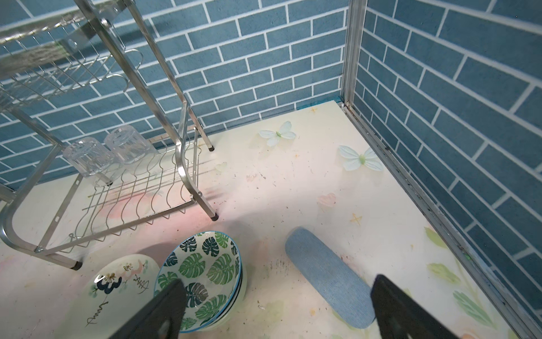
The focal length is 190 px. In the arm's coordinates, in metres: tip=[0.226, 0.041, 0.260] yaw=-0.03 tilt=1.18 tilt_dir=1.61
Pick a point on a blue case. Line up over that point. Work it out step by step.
Blue case: at (328, 279)
Where the gripper would land: (304, 329)
Offset right in the picture ≈ 0.045 m
Offset up in the picture ≈ 0.056 m
Picture right, in the arm's axes = (cos(yaw), sin(yaw)) = (cos(-0.03), sin(-0.03)) = (1.000, -0.030)
Picture up, in the arm's axes = (-sin(yaw), cos(yaw)) = (0.030, 1.000)
Move = offset right × picture right + offset up × picture up = 0.045 × (1.000, -0.030) + 0.056 × (0.030, 1.000) = (0.047, 0.055) m
New position = tip + move = (0.226, 0.041) + (0.047, 0.055) = (0.273, 0.096) m
Length of the move = √(0.047² + 0.055²) = 0.072 m
Lined up before the move (within 0.02 m)? 0.072 ≥ 0.02, so no
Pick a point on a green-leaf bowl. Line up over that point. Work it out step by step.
Green-leaf bowl: at (205, 270)
Where the gripper would land: (304, 329)
Offset right in the picture ≈ -0.151 m
Offset up in the picture ≈ 0.073 m
Picture right, in the arm's axes = (cos(yaw), sin(yaw)) = (cos(-0.03), sin(-0.03)) = (1.000, -0.030)
Picture up, in the arm's axes = (-sin(yaw), cos(yaw)) = (0.030, 1.000)
Move = offset right × picture right + offset up × picture up = -0.151 × (1.000, -0.030) + 0.073 × (0.030, 1.000) = (-0.149, 0.078) m
New position = tip + move = (0.226, 0.041) + (-0.149, 0.078) = (0.077, 0.119) m
Length of the move = √((-0.149)² + 0.078²) = 0.168 m
Lined up before the move (within 0.02 m)? 0.168 ≥ 0.02, so no
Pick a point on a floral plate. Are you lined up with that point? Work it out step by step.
Floral plate: at (117, 287)
Where the gripper would land: (304, 329)
Offset right in the picture ≈ -0.329 m
Offset up in the picture ≈ 0.061 m
Picture right, in the arm's axes = (cos(yaw), sin(yaw)) = (cos(-0.03), sin(-0.03)) = (1.000, -0.030)
Picture up, in the arm's axes = (-sin(yaw), cos(yaw)) = (0.030, 1.000)
Move = offset right × picture right + offset up × picture up = -0.329 × (1.000, -0.030) + 0.061 × (0.030, 1.000) = (-0.327, 0.071) m
New position = tip + move = (0.226, 0.041) + (-0.327, 0.071) = (-0.101, 0.112) m
Length of the move = √((-0.327)² + 0.071²) = 0.335 m
Lined up (within 0.02 m)? 0.335 ≥ 0.02, so no
